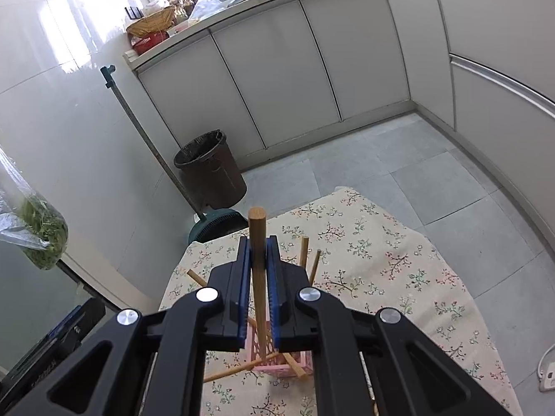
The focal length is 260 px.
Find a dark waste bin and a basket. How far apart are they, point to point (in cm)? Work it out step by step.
Dark waste bin: at (206, 161), depth ≈ 102.0 cm
Basket: at (159, 21), depth ≈ 99.2 cm
Gap across the image ≈ 73.2 cm
Depth gap = 102.0 − 99.2 = 2.8 cm
Total distance = √(gap across the image² + depth gap²) = √(73.2² + 2.8²) = 73.3 cm
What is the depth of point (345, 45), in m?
0.982
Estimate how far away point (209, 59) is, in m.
1.024
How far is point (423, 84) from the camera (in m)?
0.920
